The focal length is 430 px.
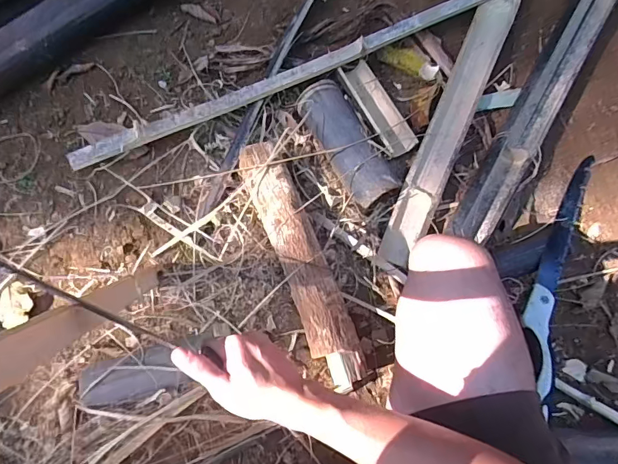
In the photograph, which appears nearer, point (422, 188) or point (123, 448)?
point (123, 448)

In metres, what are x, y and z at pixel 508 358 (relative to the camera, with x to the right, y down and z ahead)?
(0.219, 0.139, 0.477)

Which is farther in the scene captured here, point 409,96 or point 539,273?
point 409,96

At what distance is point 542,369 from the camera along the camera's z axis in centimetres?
68.1

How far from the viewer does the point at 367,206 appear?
2.528 ft

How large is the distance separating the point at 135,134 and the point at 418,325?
0.59 m

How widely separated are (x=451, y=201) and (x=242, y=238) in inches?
15.38

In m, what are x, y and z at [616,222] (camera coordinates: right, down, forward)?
(0.564, -0.018, 0.796)

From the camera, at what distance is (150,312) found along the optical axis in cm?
73.8

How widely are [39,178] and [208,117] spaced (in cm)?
33.1

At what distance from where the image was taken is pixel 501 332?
47.8cm

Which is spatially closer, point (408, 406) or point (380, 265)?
point (408, 406)

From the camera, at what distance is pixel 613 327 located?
74.7cm

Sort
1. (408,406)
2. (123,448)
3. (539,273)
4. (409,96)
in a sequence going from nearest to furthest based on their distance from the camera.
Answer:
(408,406) → (123,448) → (539,273) → (409,96)

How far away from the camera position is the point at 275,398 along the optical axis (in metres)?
0.43

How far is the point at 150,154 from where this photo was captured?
0.81 metres

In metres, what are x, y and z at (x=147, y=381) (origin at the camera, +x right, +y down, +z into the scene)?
(-0.261, 0.242, 0.700)

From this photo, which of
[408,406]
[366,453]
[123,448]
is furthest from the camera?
[123,448]

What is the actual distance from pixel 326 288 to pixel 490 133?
44.5cm

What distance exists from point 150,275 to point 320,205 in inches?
12.73

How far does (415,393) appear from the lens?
48.5 centimetres

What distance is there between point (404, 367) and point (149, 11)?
0.86 meters

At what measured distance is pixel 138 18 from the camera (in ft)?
2.98
